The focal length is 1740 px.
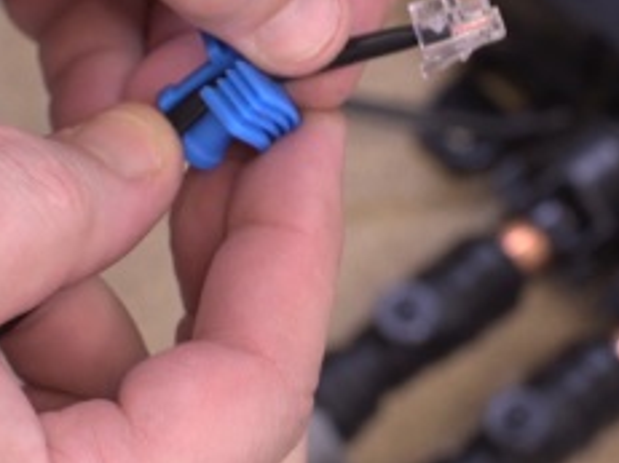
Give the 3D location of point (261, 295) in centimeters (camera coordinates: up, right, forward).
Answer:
(-2, -1, 45)

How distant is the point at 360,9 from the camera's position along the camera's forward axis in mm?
496

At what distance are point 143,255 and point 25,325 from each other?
4cm

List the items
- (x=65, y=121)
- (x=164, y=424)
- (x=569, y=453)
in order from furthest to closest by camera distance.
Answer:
(x=569, y=453), (x=65, y=121), (x=164, y=424)

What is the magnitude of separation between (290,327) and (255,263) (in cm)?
2

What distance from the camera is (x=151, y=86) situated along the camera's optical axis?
514mm

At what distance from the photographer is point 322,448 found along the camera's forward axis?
1.91 ft

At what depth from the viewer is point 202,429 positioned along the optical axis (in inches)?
15.9

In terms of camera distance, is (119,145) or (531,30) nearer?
(119,145)

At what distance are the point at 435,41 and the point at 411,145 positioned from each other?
27 cm

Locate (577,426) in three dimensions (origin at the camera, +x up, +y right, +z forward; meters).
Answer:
(-0.07, 0.10, 0.62)

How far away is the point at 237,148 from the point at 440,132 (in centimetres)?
23

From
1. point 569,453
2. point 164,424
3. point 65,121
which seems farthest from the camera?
point 569,453

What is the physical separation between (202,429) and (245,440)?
1cm

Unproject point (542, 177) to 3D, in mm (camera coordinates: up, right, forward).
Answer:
(20, 88, 653)

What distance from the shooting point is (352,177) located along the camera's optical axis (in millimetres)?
705

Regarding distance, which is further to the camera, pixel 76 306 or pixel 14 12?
pixel 14 12

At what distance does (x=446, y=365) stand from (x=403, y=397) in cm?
2

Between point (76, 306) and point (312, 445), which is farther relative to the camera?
point (312, 445)

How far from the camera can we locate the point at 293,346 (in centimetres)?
44

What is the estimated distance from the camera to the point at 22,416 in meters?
0.40

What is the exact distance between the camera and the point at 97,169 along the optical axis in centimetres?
42

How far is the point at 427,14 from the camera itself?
45 cm
